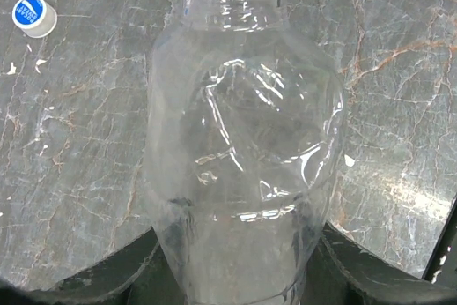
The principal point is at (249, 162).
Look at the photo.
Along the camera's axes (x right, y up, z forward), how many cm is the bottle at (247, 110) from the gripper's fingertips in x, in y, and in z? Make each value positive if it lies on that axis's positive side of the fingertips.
(0.2, 2.9, -7.3)

